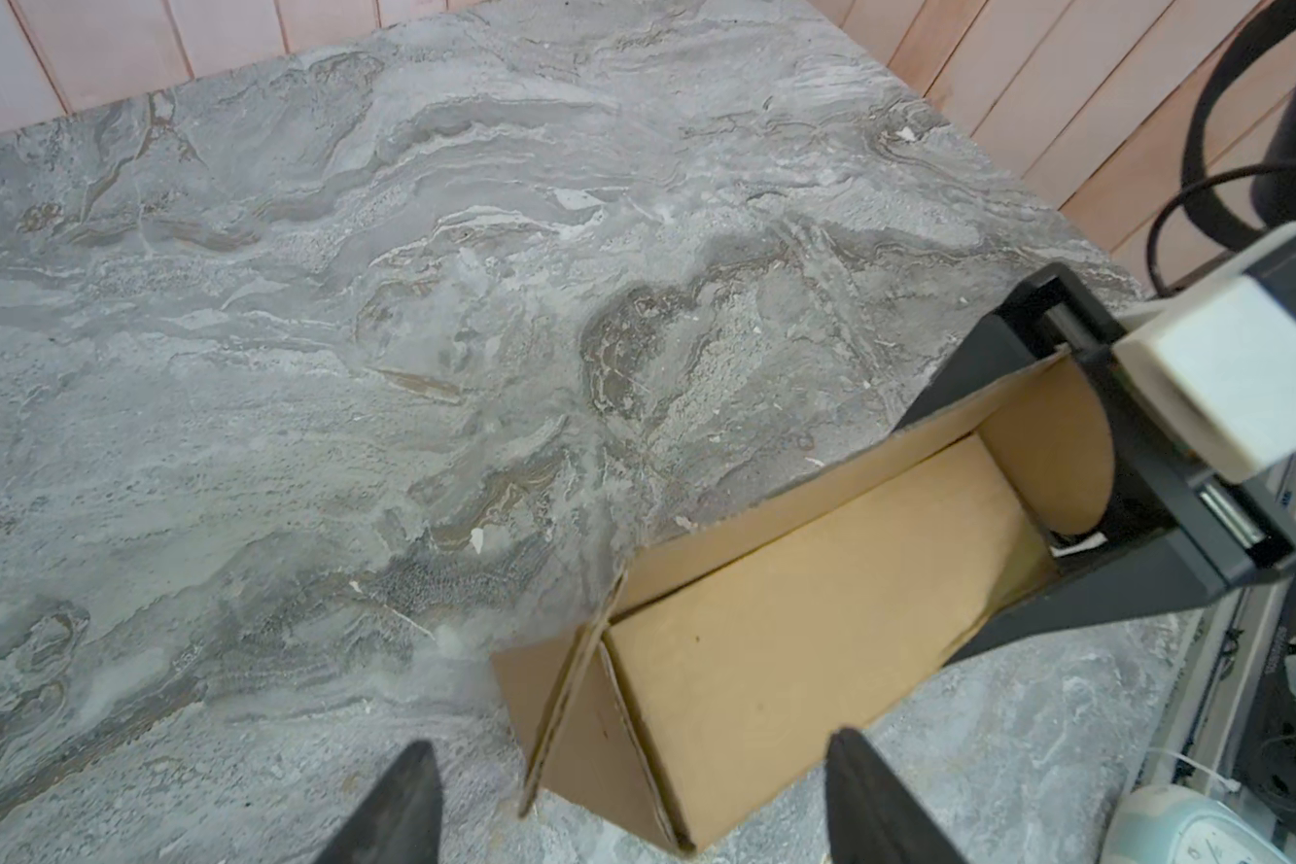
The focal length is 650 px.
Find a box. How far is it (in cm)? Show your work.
Position in the image: (764, 632)
Edge pixels: (744, 511), (887, 709)
Size in the image = sqrt((887 - 744)^2 + (709 - 511)^2) = 244 px
Physical size ≈ 6.1 cm
Distance = focal length * physical size / size in the image = 650 * 6.1 / 244 = 16.2 cm
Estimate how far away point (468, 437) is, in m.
0.371
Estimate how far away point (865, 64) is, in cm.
67.2
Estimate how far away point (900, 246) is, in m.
0.542
